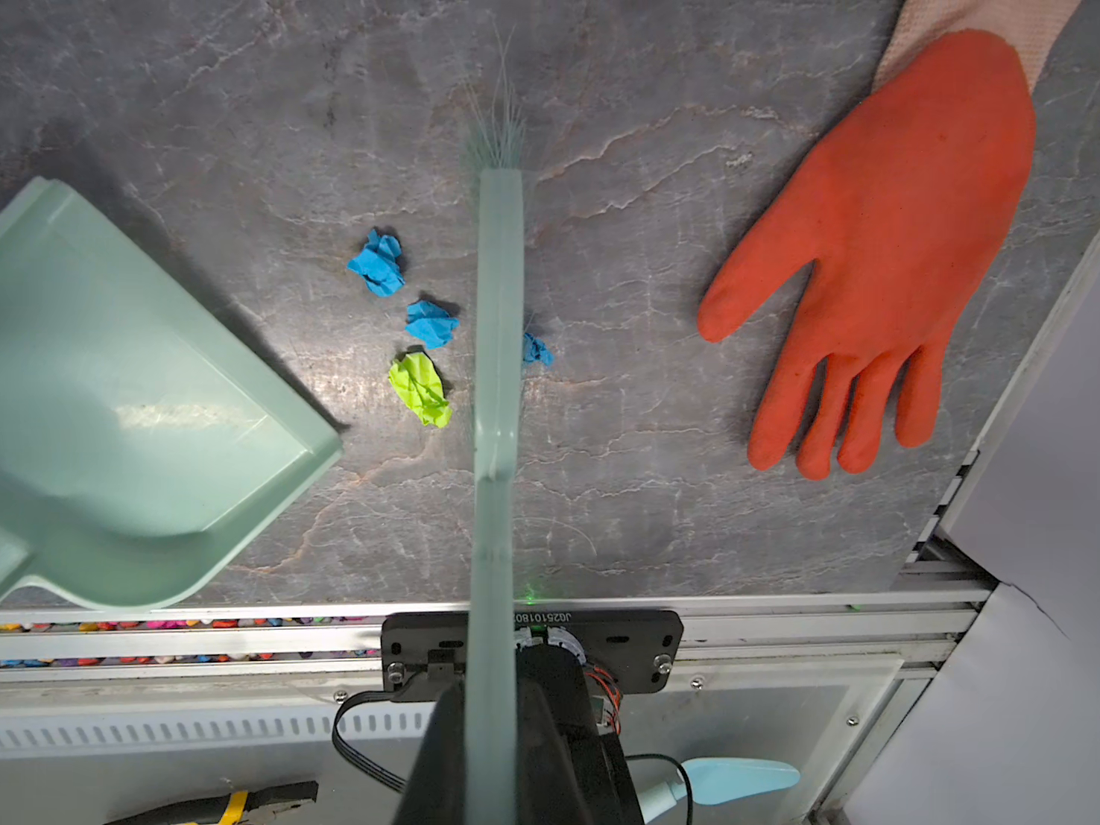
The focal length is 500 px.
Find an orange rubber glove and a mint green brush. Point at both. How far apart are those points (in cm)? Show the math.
Orange rubber glove: at (896, 202), depth: about 20.0 cm
Mint green brush: at (727, 779), depth: about 40.7 cm
Offset in the image plane: about 35.2 cm
Depth offset = 40.7 - 20.0 = 20.7 cm
Distance = sqrt(offset in the image plane^2 + depth offset^2) = sqrt(35.2^2 + 20.7^2) = 40.8 cm
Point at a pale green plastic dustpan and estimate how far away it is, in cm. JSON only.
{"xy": [62, 416], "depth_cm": 22.6}
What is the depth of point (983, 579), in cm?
35.9
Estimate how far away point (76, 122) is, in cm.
18.6
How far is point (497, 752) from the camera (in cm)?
7.4
